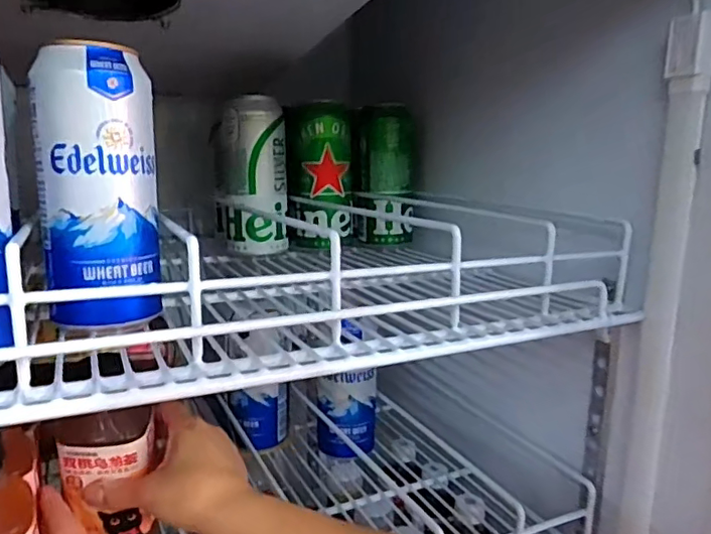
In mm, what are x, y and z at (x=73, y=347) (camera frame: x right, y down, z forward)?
(-137, 39, 271)

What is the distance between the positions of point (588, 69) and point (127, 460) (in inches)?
18.90

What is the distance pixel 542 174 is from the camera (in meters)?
0.553

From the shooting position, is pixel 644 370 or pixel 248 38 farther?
pixel 248 38

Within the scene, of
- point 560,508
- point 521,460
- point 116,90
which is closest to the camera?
point 116,90

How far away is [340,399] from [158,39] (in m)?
0.461

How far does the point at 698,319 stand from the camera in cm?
39.7

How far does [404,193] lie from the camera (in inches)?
25.25

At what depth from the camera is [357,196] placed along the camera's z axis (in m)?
0.655

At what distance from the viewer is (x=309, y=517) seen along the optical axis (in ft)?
1.123

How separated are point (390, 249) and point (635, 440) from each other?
1.077 ft

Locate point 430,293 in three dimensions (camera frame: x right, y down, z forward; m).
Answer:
(0.050, 0.018, 0.375)

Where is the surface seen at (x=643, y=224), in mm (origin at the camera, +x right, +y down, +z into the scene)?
(214, -32, 417)

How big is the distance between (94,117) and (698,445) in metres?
0.461

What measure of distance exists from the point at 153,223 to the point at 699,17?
0.373 meters

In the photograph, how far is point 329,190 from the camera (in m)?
0.614

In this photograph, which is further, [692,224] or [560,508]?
[560,508]

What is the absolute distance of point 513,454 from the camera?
1.912 feet

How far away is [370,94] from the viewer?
767 millimetres

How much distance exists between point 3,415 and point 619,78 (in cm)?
46.0

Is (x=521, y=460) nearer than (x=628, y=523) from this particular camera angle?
No

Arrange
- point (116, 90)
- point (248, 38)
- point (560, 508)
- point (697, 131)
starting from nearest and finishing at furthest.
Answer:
1. point (116, 90)
2. point (697, 131)
3. point (560, 508)
4. point (248, 38)

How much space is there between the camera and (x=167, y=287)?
11.43 inches
